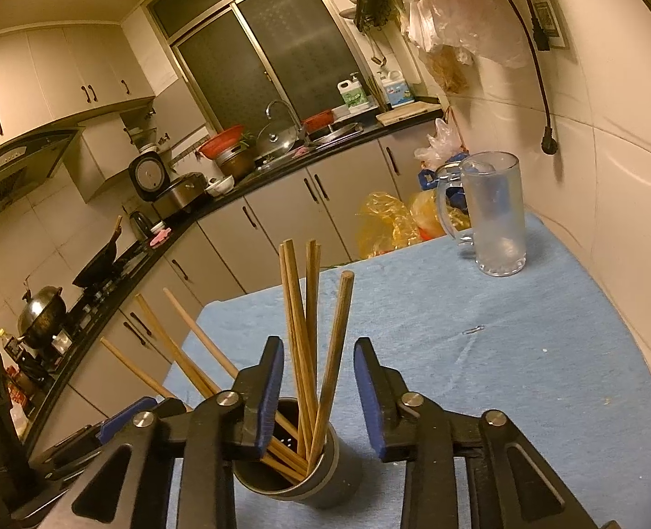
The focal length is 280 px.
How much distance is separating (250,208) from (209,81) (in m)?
1.080

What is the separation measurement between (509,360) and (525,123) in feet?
1.772

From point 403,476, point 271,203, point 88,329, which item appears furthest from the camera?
point 271,203

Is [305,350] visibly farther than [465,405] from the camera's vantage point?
No

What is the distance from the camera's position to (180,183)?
140.4 centimetres

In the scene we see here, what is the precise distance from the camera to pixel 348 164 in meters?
1.260

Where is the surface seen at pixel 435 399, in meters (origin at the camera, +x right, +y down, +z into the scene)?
(0.111, 0.134, 0.244)

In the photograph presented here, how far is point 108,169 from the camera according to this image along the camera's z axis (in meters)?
1.171

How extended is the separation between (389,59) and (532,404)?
5.647 feet

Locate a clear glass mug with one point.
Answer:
(494, 211)

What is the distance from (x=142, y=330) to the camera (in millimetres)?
972

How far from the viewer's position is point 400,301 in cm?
38.0

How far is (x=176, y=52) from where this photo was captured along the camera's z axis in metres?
1.395

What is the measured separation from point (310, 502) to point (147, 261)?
1251mm

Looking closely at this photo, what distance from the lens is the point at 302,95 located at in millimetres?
1616

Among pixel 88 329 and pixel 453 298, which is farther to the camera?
pixel 88 329

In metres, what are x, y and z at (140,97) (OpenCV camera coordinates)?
(-1.248, -1.158, 1.372)

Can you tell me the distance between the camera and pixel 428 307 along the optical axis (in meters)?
0.349
